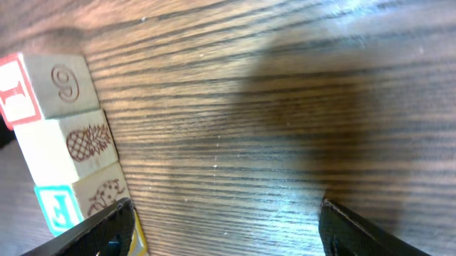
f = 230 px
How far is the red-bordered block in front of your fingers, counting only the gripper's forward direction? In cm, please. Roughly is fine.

approximately 3 cm

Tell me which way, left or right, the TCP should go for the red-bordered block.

left

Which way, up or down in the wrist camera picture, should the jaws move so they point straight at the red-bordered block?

up

